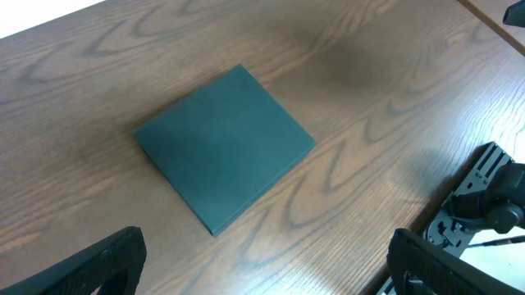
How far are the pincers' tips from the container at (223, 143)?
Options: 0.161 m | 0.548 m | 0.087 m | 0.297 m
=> 0.297 m
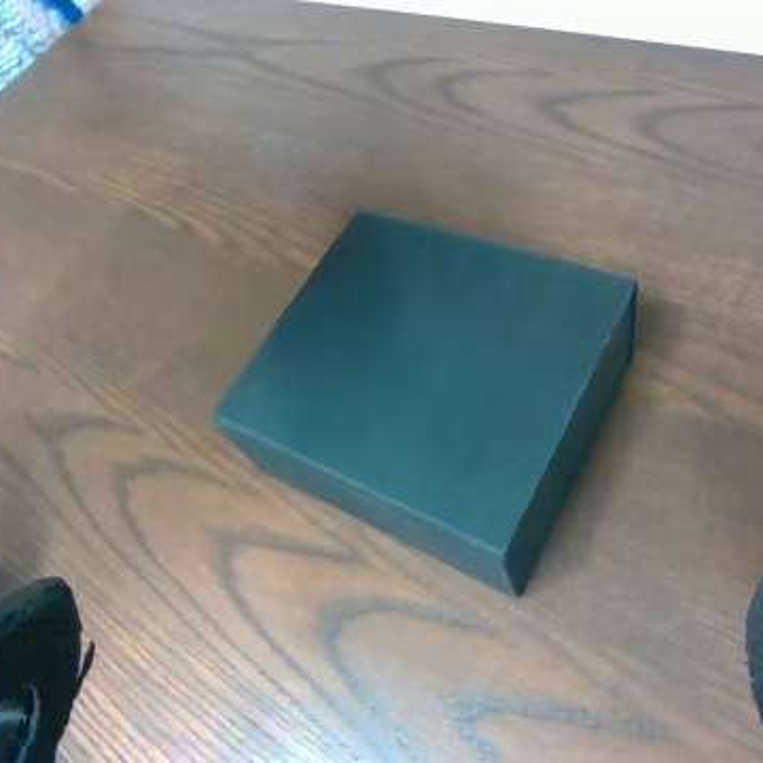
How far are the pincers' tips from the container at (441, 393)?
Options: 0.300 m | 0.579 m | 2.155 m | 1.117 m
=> 0.300 m
